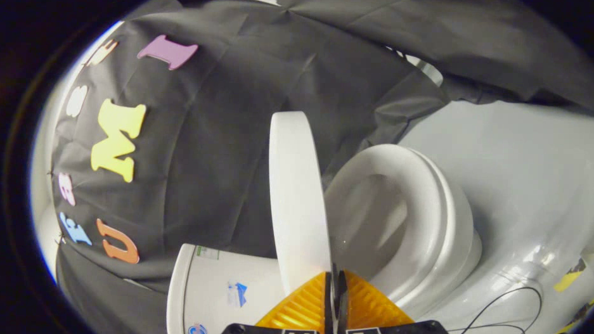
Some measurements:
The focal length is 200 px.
how far apart the white tank seen at (215, 297) and the black cloth wall seen at (229, 151)
(Unit: mm) Just the number.
712
how far apart the surface at (439, 80) and the surface at (179, 102)
(Unit: mm) Just the number.
1291
how far apart the surface at (172, 151) and the surface at (224, 260)
(Unit: mm) Just the number.
630
how far apart the surface at (412, 147) and the surface at (440, 58)
(Unit: mm) Just the number.
519
Which is farther out, the white tank seen at (215, 297) or the surface at (440, 58)?
surface at (440, 58)
